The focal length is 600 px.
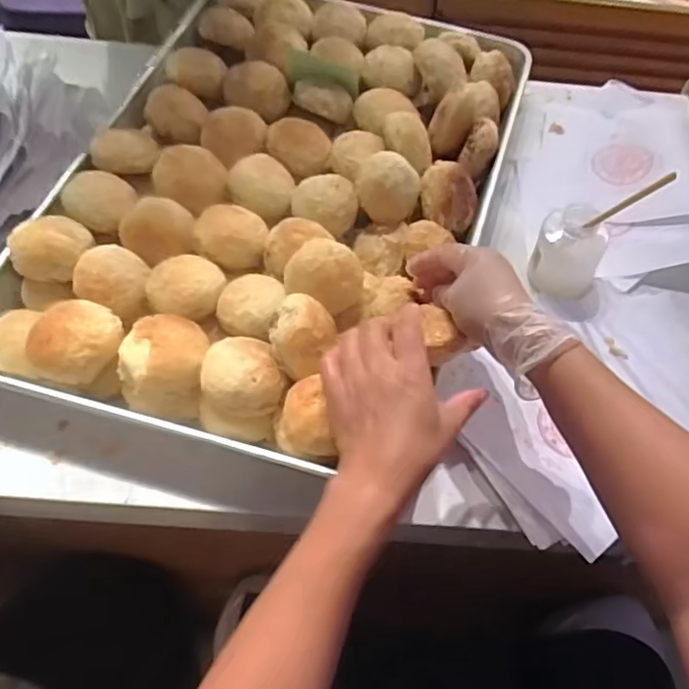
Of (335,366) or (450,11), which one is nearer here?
(335,366)

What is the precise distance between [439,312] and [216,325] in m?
0.194

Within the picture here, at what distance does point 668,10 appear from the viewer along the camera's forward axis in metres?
1.478

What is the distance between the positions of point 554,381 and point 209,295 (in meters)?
0.293

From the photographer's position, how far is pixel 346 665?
24.50 inches

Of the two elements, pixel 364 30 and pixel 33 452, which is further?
pixel 364 30

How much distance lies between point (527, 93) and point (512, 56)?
0.181ft

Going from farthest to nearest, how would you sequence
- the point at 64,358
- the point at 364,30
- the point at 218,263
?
the point at 364,30 → the point at 218,263 → the point at 64,358

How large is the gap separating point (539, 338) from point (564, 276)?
21.4 cm

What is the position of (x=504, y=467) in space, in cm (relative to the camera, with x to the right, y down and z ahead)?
(14.0, 11.0, 49.3)

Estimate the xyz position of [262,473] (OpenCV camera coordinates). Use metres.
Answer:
(-0.068, 0.116, 0.510)

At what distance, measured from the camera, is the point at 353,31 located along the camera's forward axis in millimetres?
754

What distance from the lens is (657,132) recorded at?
28.57 inches

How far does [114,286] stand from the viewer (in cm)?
53.2

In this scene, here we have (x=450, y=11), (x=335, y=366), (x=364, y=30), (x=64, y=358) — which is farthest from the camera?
(x=450, y=11)

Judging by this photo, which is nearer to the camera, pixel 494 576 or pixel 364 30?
pixel 494 576

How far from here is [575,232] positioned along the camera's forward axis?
0.560 m

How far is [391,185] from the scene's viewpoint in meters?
0.581

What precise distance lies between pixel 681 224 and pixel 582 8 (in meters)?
1.184

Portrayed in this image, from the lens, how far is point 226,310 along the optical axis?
522mm

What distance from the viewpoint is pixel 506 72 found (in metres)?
0.714

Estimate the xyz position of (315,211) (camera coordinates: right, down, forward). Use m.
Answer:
(-0.022, -0.113, 0.579)

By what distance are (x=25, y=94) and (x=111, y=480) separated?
37.1 cm
